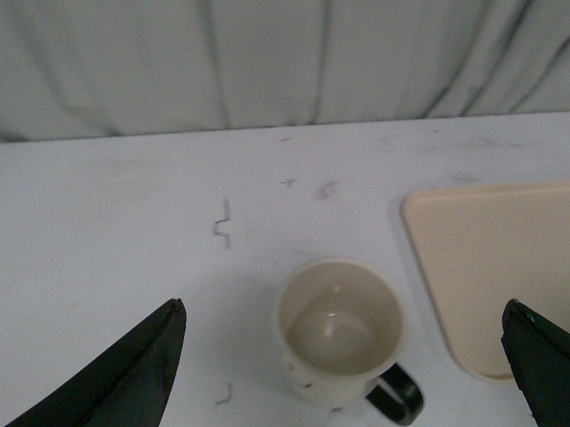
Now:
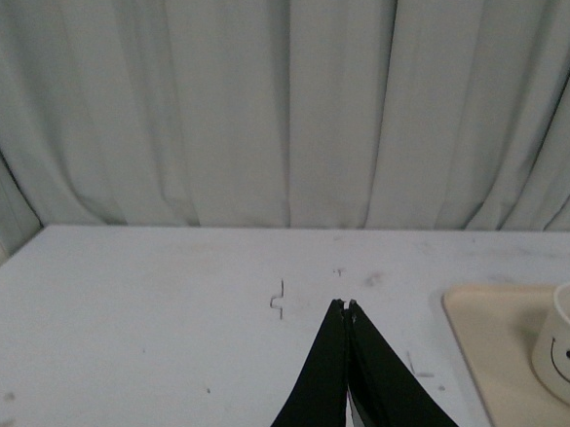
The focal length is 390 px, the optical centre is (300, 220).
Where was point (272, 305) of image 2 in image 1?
[216, 232]
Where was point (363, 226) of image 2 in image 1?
[315, 121]
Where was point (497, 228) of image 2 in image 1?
[462, 113]
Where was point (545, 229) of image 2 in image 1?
[512, 111]
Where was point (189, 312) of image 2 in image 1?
[122, 250]
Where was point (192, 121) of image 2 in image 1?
[73, 2]
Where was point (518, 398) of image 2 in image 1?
[474, 313]
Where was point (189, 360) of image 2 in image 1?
[129, 308]
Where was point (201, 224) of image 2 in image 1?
[122, 133]
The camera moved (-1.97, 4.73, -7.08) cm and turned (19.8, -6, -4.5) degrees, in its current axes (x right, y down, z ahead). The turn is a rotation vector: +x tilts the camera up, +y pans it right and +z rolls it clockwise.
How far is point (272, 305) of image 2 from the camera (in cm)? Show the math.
Match in image 1: (216, 232)
Lens distortion: small
Corrected for the turn = (216, 232) rotated by (-19.8, 6, 4.5) degrees = (248, 367)
Parallax in y = 367 - 305 = 62 px
Pixels from centre = 367 - 220 = 147 px
Depth = (focal length · move down - pixels from centre · move ahead) / parallax = (390 · 4.73 - 147 · (-7.08)) / 62 = (1844.7 - (-1040.76)) / 62 = 2885.46 / 62 = 46.5 cm
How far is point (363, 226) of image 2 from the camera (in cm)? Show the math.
Match in image 1: (315, 121)
Lens distortion: small
Corrected for the turn = (315, 121) rotated by (-19.8, 6, 4.5) degrees = (358, 261)
Parallax in y = 261 - 226 = 35 px
Pixels from centre = 261 - 220 = 41 px
Depth = (focal length · move down - pixels from centre · move ahead) / parallax = (390 · 4.73 - 41 · (-7.08)) / 35 = (1844.7 - (-290.28)) / 35 = 2134.98 / 35 = 61.0 cm
